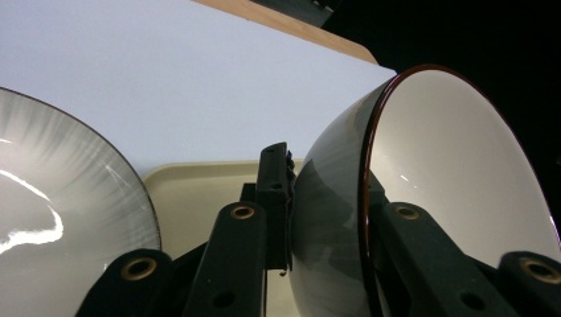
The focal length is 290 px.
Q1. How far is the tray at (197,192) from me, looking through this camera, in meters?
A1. 0.209

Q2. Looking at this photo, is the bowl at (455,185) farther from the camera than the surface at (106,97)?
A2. no

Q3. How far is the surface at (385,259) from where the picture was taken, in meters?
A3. 0.069

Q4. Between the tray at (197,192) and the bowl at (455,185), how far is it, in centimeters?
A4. 17.0

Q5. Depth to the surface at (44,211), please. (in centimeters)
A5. 14.8

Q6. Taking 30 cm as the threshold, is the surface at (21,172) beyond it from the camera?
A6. no

